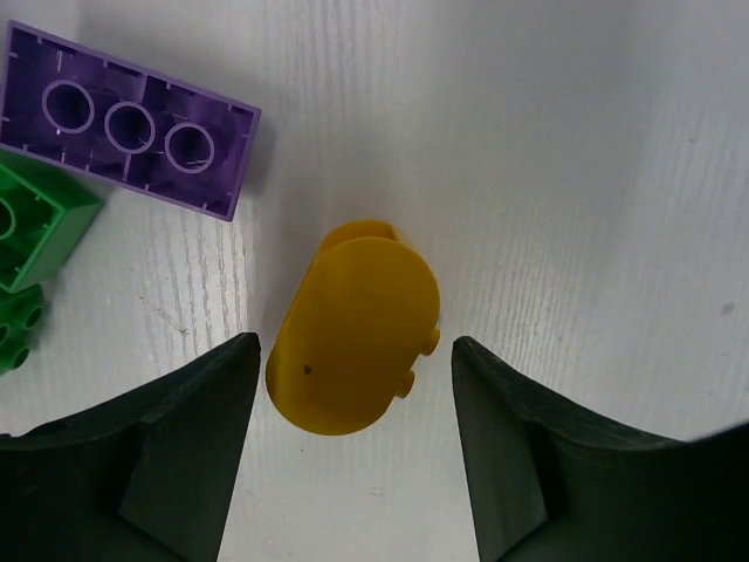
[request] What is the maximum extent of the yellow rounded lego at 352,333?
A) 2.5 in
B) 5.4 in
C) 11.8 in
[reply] A)
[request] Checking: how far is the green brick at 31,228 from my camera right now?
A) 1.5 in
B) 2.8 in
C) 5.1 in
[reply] C)
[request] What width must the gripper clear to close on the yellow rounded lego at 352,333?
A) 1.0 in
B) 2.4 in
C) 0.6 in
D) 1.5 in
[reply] D)
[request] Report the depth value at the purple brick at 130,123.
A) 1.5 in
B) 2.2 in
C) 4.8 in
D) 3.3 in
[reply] C)
